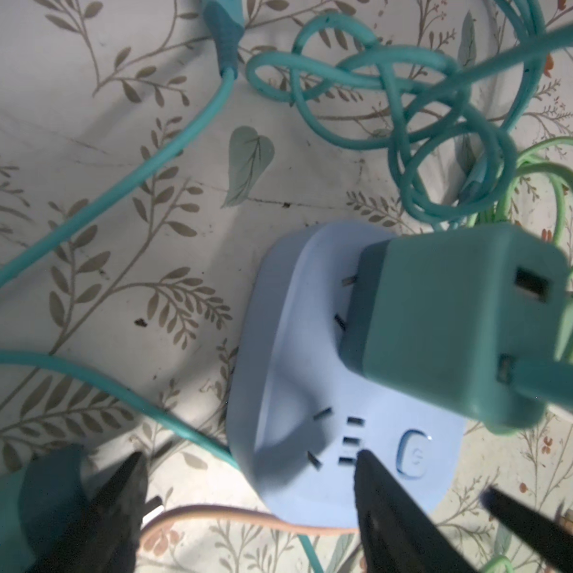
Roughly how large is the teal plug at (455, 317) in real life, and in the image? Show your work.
Actual size ~ 3.7 cm
Edge pixels: (436, 404), (475, 227)
Apparent size = sqrt((475 - 436)**2 + (404 - 227)**2) = 181 px
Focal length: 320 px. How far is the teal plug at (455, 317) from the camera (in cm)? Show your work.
Depth = focal length * actual size / apparent size = 320 * 3.7 / 181 = 6.5 cm
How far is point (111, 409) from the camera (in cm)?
10.8
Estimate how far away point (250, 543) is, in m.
0.130
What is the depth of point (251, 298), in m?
0.126
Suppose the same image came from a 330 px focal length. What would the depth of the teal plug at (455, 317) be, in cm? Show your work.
Depth = focal length * actual size / apparent size = 330 * 3.7 / 181 = 6.7 cm
